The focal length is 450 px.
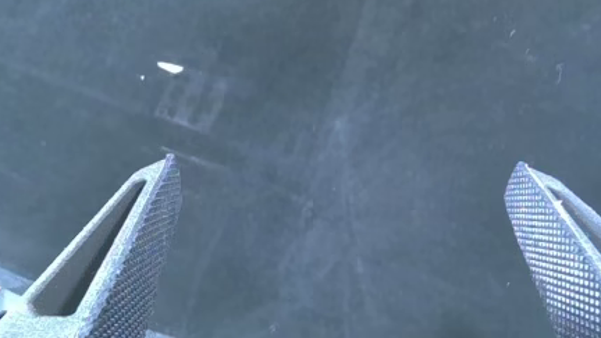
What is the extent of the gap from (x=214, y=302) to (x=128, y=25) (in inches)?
9.48

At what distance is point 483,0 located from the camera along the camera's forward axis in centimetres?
34.4

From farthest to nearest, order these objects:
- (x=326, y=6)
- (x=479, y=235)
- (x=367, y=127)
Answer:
1. (x=326, y=6)
2. (x=367, y=127)
3. (x=479, y=235)

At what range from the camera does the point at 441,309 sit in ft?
0.968

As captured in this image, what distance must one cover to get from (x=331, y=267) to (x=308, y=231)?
0.031 metres

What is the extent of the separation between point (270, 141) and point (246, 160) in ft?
0.076

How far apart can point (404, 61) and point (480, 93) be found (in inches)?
2.38

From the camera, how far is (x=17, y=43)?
0.402m

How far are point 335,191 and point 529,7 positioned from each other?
19.8 centimetres

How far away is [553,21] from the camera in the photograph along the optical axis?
13.03 inches

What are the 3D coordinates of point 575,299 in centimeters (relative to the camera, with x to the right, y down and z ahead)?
(6.1, 2.9, 9.6)

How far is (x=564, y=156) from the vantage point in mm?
306

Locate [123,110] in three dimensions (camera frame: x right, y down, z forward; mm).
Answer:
(-143, -47, 370)

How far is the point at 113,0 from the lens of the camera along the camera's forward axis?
39.7cm

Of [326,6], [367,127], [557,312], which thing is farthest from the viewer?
[326,6]

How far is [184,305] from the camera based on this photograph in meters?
0.322

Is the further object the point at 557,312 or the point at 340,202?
the point at 340,202

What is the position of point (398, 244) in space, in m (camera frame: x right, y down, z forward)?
(0.068, 0.052, 0.310)

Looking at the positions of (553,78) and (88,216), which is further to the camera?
(88,216)

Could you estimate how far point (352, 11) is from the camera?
0.359 meters

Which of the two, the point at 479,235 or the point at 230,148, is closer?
the point at 479,235

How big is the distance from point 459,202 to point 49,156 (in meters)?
0.322

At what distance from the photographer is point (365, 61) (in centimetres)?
34.7
